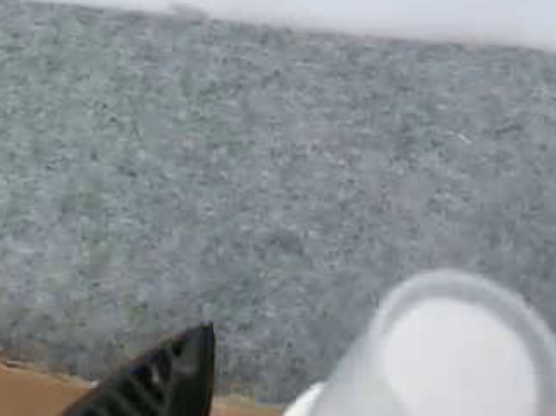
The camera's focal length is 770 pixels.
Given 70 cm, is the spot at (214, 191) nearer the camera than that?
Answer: yes
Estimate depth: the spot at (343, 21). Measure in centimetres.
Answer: roughly 32.2 cm
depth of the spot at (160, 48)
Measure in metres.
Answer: roughly 0.310 m
